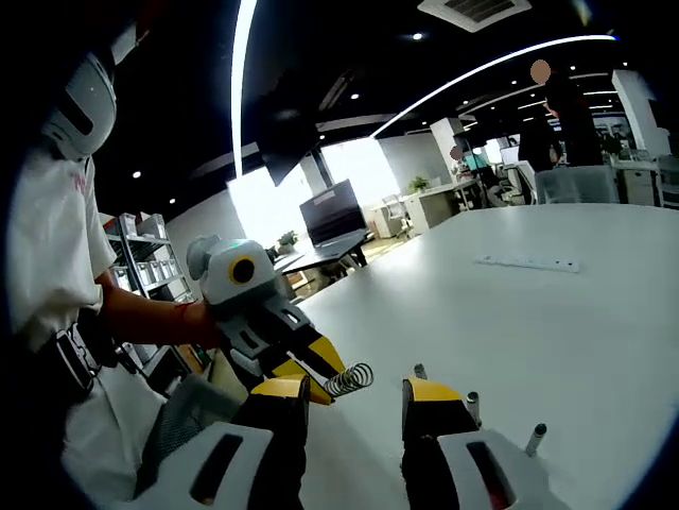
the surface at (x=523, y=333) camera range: 0.248 metres.
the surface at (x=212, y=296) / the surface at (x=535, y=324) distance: 0.414 metres.
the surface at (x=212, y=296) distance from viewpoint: 0.179 metres.
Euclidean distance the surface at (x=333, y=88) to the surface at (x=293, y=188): 2.103 metres.
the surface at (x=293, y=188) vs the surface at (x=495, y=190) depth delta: 0.852 metres.
